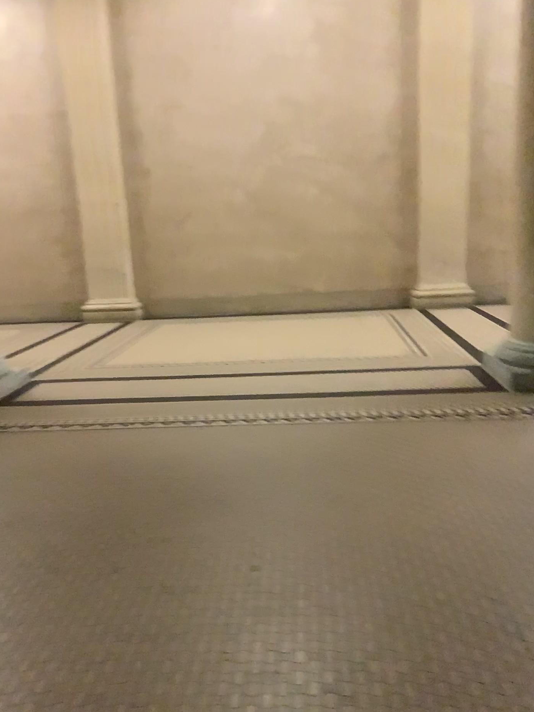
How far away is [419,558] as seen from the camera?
2.11 meters

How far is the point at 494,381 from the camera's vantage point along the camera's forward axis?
13.9ft

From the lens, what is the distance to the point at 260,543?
7.38ft

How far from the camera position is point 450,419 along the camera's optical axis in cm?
358

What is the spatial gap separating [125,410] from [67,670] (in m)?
2.39

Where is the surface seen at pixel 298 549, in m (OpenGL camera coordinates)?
(0.11, -0.69, -2.19)

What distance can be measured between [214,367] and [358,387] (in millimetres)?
1180

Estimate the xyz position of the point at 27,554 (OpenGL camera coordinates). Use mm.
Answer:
(-867, -720, -2229)

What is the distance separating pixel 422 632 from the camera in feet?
5.64

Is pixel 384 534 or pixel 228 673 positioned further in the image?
pixel 384 534

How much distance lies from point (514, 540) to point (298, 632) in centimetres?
94

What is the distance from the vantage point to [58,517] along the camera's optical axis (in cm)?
252

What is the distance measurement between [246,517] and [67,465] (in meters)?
1.11

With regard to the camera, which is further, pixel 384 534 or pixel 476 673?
pixel 384 534

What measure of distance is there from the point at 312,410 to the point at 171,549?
5.80 ft

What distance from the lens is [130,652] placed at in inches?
66.4

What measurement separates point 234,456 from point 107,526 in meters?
0.85

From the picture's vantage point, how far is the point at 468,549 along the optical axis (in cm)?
216

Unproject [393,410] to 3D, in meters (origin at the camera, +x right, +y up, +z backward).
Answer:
(0.78, -0.34, -3.77)

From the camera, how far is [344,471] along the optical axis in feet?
9.47
